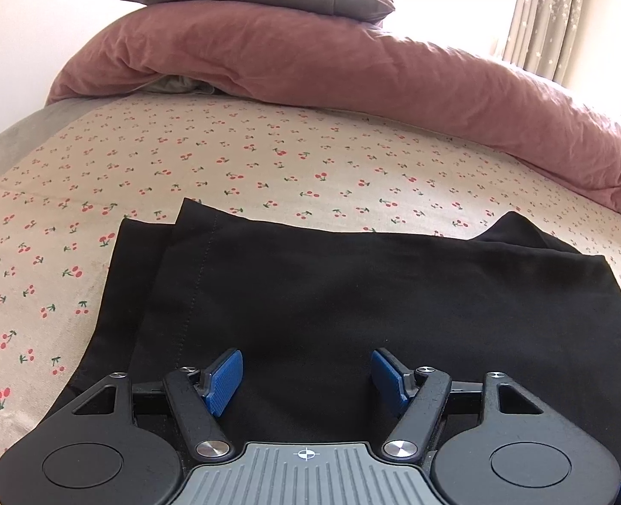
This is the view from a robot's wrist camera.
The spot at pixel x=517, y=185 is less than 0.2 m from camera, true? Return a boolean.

False

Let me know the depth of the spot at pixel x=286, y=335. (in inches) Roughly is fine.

Around 6 in

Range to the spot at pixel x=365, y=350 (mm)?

Around 153 mm

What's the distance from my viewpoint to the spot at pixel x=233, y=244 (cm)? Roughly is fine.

Around 18 cm

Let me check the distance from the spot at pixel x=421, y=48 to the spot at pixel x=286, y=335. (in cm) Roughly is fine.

Around 51 cm

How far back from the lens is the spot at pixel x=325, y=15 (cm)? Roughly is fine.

Around 46 cm

